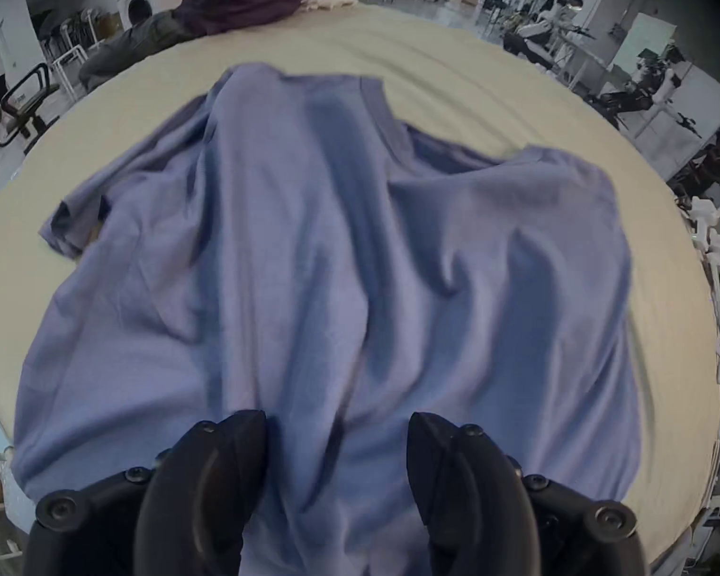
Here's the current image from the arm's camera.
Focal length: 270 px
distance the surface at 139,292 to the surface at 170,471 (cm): 11.1
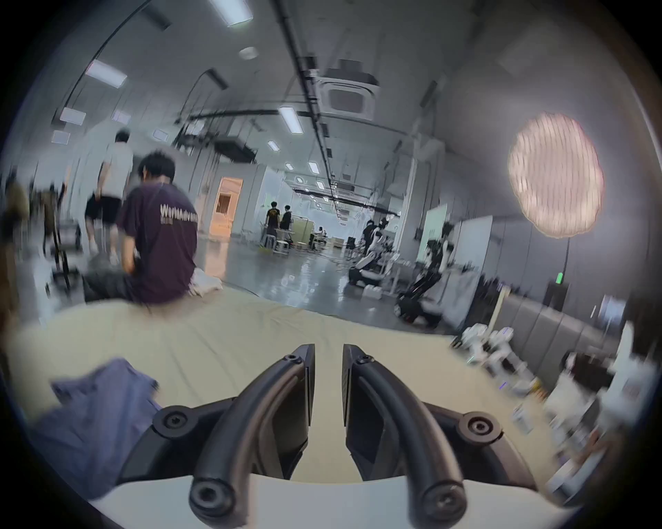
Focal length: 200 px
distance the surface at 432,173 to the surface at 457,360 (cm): 621.3
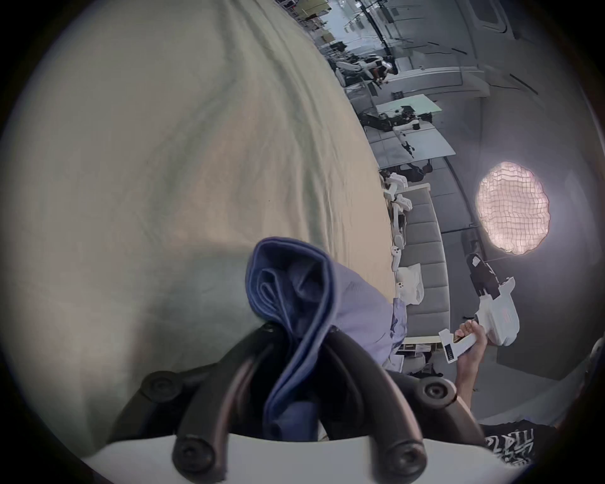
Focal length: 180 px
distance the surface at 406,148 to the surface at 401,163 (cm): 27.4
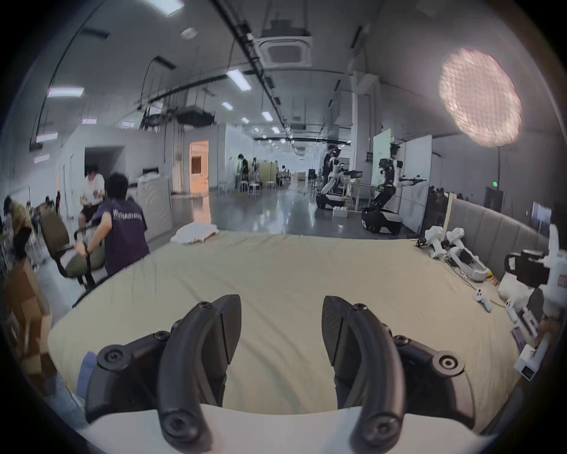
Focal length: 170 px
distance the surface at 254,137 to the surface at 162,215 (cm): 602.5
